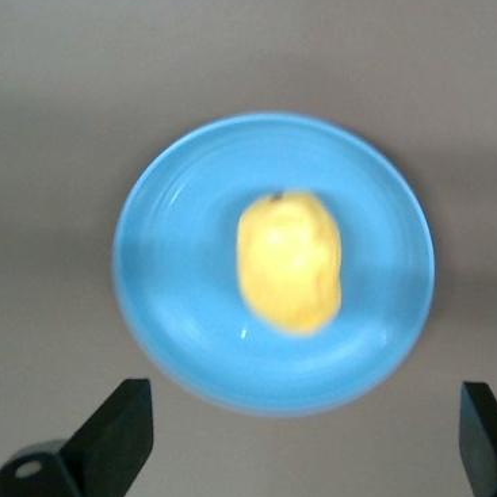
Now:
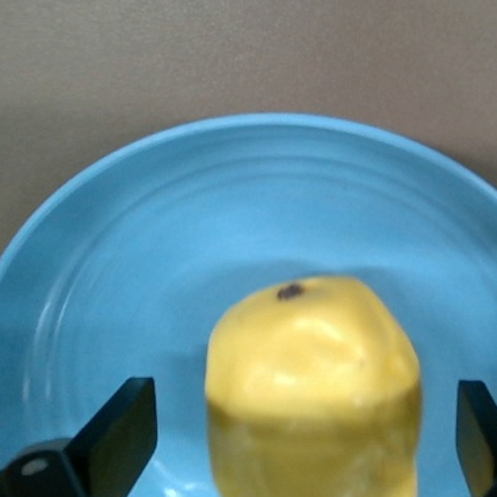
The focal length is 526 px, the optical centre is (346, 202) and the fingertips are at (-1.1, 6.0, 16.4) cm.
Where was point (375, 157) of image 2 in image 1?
[321, 137]
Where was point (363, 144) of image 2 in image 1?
[315, 130]
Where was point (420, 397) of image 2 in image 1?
[339, 248]
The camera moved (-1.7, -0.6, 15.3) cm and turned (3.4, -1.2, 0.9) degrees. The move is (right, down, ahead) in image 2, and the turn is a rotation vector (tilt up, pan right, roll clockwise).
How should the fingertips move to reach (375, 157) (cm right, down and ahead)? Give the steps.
In image 1: (321, 137)
Lens distortion: small
With the camera's turn undone = (321, 137) rotated by (-3.4, 1.2, -0.9) degrees = (331, 169)
Parallax in x = 331 - 375 = -44 px
Pixels from centre = 331 - 346 = -15 px
Depth = (focal length * move right - pixels from centre * move ahead) / parallax = (526 * (-1.7) - (-15) * 15.3) / (-44) = (-894.2 - (-229.5)) / (-44) = -664.7 / (-44) = 15.1 cm
Right of the camera = (x - centre x) * depth / focal length = (375 - 346) * 15.1 / 526 = 0.8 cm
Down from the camera = (y - centre y) * depth / focal length = (157 - 202) * 15.1 / 526 = -1.3 cm
From the fingertips = (right, down, depth) - fingertips = (0.8, -1.3, 15.1) - (-1.1, 6.0, 16.4) = (1.9, -7.3, -1.3) cm
If I closed now, would that point be between the fingertips? no
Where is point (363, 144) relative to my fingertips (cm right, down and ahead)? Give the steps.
In image 1: (315, 130)
Lens distortion: small
With the camera's turn undone = (315, 130) rotated by (-3.4, 1.2, -0.9) degrees = (325, 162)
Parallax in x = 325 - 363 = -38 px
Pixels from centre = 325 - 346 = -21 px
Depth = (focal length * move right - pixels from centre * move ahead) / parallax = (526 * (-1.7) - (-21) * 15.3) / (-38) = (-894.2 - (-321.3)) / (-38) = -572.9 / (-38) = 15.1 cm
Right of the camera = (x - centre x) * depth / focal length = (363 - 346) * 15.1 / 526 = 0.5 cm
Down from the camera = (y - centre y) * depth / focal length = (144 - 202) * 15.1 / 526 = -1.7 cm
From the fingertips = (right, down, depth) - fingertips = (0.5, -1.7, 15.1) - (-1.1, 6.0, 16.4) = (1.6, -7.7, -1.3) cm
If I closed now, would that point be between the fingertips? no
